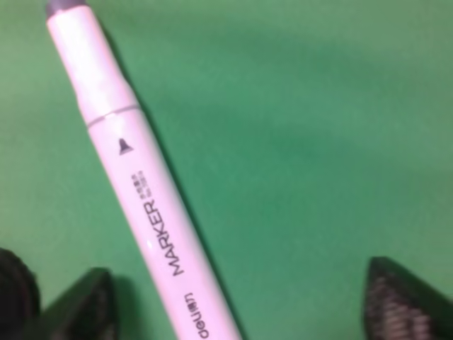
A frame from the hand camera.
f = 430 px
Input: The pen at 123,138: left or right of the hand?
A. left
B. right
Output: A
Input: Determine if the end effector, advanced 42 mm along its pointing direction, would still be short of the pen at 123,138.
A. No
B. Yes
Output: A
